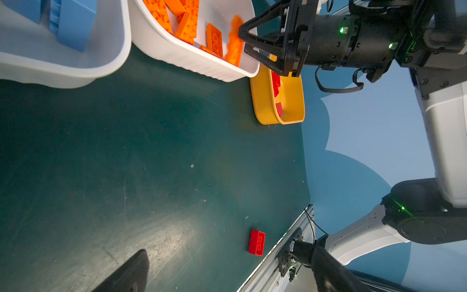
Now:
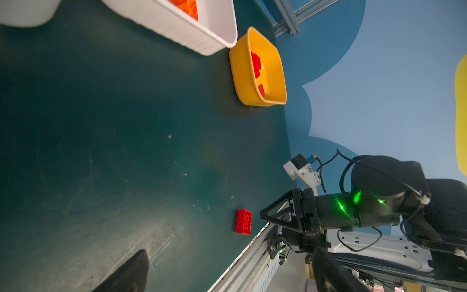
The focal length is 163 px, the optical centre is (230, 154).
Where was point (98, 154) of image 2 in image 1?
[132, 190]
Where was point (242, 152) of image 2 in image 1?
[258, 172]
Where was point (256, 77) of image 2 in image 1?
[275, 97]
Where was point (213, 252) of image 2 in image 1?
[227, 273]
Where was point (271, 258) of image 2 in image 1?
[282, 275]
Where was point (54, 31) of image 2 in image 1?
[101, 84]
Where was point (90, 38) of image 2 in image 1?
[129, 84]
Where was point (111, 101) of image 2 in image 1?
[144, 139]
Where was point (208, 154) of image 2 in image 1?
[225, 178]
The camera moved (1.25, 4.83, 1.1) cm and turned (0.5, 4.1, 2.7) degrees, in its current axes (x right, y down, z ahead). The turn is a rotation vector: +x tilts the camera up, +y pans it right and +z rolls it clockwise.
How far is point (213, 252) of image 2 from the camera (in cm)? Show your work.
In image 1: (227, 273)
Lens distortion: small, but non-square pixels can throw off triangulation
Estimated depth: about 30.2 cm
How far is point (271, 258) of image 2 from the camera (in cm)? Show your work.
In image 1: (282, 275)
Lens distortion: small, but non-square pixels can throw off triangulation
Estimated depth: about 47.3 cm
